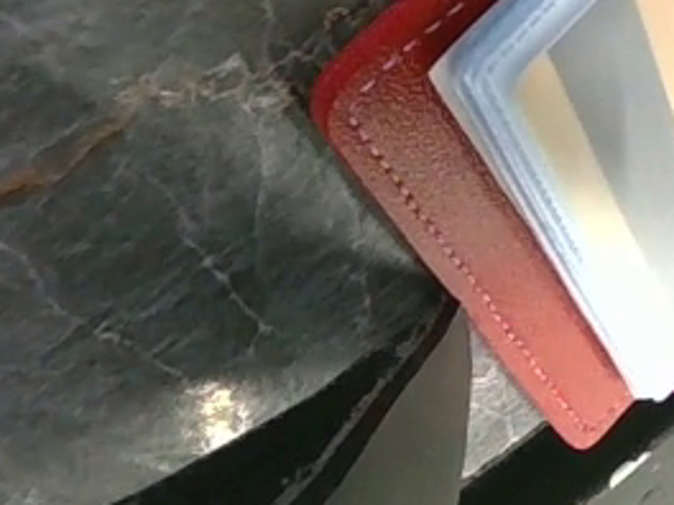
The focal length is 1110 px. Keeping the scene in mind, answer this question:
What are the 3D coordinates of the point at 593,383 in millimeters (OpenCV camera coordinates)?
(40, 21, 172)

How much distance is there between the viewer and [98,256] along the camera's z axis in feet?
0.377

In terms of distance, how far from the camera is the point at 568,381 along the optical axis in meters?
0.169

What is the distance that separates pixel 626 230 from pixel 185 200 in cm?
6.1

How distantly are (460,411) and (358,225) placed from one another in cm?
2.6

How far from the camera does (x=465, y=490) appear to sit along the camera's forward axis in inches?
8.10

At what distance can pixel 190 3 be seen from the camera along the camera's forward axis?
0.339 feet

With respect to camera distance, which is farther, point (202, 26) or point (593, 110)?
point (593, 110)

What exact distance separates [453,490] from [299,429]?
35 mm

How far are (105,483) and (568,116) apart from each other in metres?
0.065

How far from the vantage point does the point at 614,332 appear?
16.0 cm

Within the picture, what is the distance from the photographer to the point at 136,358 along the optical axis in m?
0.125

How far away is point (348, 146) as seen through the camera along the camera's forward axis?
4.74 inches

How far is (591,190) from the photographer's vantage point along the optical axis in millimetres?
137

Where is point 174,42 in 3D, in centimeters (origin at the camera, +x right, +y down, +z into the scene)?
(-1.4, -1.9, 10.5)

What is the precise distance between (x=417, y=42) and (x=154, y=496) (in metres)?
0.051

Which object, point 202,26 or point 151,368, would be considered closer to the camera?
point 202,26

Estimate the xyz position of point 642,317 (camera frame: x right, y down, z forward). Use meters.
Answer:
(0.045, 0.010, 0.162)

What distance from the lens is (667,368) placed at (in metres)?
0.176

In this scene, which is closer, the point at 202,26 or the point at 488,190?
the point at 202,26
